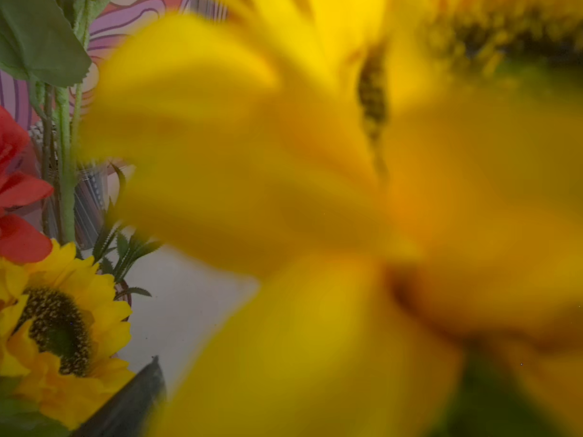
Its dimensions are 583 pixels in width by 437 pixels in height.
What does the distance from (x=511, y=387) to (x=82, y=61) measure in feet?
0.819

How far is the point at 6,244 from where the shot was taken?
139 mm

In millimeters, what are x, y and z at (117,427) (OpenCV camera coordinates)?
(-41, 46, 81)

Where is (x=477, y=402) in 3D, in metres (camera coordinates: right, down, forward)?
(0.041, 0.037, 0.069)

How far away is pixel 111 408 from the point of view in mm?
81

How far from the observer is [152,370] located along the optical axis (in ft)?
0.319

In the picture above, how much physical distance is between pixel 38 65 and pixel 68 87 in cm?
1.8

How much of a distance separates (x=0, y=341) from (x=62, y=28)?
155 mm

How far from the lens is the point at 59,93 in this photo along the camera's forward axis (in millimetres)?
222

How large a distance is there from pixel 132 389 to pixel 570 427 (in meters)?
0.099

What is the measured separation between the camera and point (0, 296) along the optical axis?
13.1cm

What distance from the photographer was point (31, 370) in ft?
0.423

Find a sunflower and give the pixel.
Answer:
[423, 168]

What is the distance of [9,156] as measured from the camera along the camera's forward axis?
13.6cm

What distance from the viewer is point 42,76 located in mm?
204
